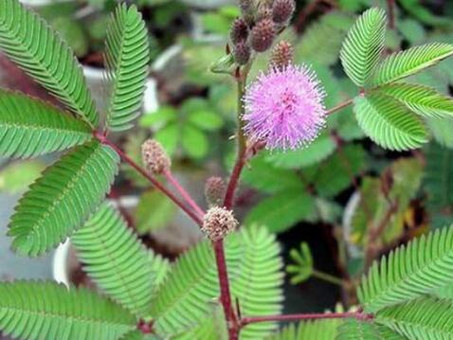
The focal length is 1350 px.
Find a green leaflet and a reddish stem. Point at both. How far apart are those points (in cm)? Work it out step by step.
Green leaflet: at (126, 65), depth ≈ 34.8 cm
Reddish stem: at (306, 317), depth ≈ 37.3 cm
Offset across the image ≈ 8.3 cm
Depth offset = 37.3 - 34.8 = 2.5 cm
Straight-line distance = sqrt(offset across the image^2 + depth offset^2) = sqrt(8.3^2 + 2.5^2) = 8.7 cm
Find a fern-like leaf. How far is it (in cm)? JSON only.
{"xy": [420, 267], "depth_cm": 37.2}
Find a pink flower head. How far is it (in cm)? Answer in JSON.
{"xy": [284, 107], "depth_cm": 34.3}
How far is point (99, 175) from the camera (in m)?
0.342
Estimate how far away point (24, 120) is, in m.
0.336
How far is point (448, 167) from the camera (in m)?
0.499
